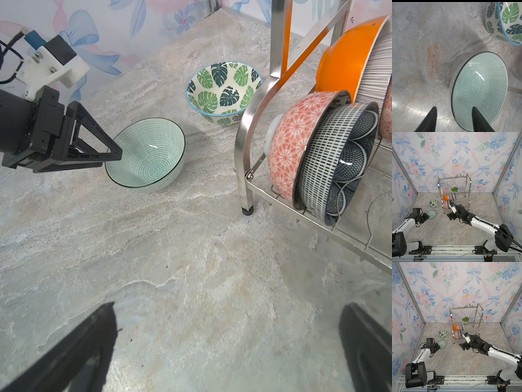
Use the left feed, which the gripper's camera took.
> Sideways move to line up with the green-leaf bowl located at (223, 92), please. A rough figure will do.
4 mm to the left.
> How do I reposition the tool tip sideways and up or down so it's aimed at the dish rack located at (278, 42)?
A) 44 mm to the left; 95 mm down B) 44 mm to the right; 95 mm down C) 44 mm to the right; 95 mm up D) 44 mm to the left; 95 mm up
C
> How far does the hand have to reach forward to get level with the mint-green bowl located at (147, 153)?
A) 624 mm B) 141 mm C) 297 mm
C
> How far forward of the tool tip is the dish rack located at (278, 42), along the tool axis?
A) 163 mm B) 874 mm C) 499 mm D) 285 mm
A
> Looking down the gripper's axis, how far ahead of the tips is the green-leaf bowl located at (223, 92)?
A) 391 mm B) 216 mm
A
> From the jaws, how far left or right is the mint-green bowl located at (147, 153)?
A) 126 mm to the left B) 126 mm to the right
A
